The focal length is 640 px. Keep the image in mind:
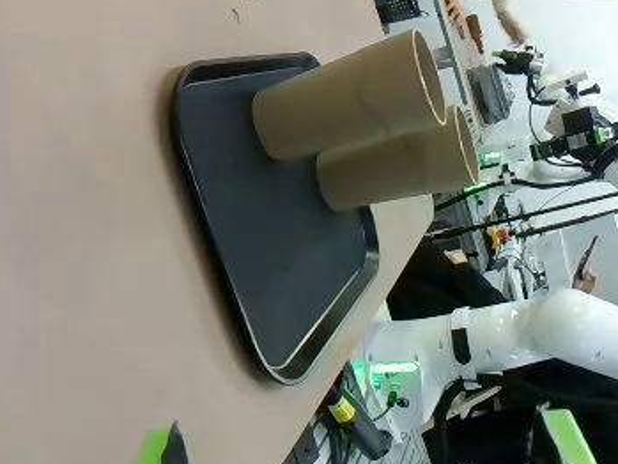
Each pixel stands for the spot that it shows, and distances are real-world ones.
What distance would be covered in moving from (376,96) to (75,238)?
0.271 meters

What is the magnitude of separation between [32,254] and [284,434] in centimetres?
26.6

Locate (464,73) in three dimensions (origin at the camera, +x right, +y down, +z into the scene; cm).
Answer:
(56.0, -57.6, 222.9)

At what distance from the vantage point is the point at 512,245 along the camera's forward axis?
2784mm

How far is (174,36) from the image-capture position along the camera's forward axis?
47.4 cm

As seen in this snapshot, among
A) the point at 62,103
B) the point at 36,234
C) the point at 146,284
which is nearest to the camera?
the point at 36,234

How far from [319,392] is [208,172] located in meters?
0.226

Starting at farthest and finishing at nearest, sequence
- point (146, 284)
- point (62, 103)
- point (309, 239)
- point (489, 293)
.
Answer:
point (489, 293), point (309, 239), point (146, 284), point (62, 103)

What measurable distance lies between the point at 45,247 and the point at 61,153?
0.057 metres

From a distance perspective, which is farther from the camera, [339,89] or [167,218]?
[339,89]

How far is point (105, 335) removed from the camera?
0.343 metres

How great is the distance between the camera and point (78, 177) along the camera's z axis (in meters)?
0.352

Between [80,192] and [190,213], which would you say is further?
[190,213]

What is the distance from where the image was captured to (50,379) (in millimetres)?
299

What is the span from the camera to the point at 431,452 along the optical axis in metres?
1.254

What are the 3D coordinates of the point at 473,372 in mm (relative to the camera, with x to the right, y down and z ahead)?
(267, 233, 1012)

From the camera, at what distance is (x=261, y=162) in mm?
563

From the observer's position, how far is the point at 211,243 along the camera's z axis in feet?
1.467

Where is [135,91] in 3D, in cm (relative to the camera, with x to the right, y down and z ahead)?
(-11.8, -9.4, 41.7)

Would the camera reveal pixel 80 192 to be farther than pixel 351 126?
No

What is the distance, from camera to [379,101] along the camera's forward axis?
50.5 centimetres

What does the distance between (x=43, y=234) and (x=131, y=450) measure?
0.128 m

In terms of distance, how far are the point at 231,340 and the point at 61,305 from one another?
6.38 inches
